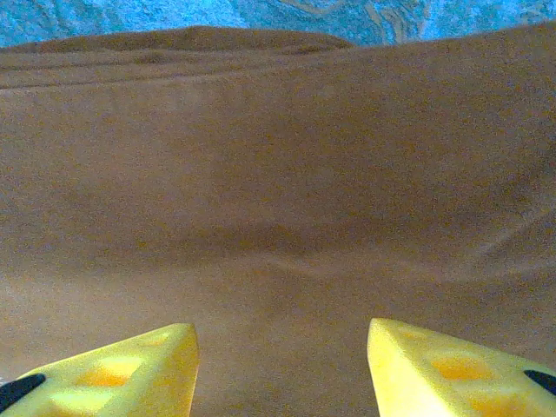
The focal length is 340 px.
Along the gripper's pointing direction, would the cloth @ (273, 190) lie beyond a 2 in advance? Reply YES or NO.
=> YES
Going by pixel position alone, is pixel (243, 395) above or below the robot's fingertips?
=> below
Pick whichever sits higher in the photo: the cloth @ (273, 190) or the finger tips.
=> the cloth @ (273, 190)
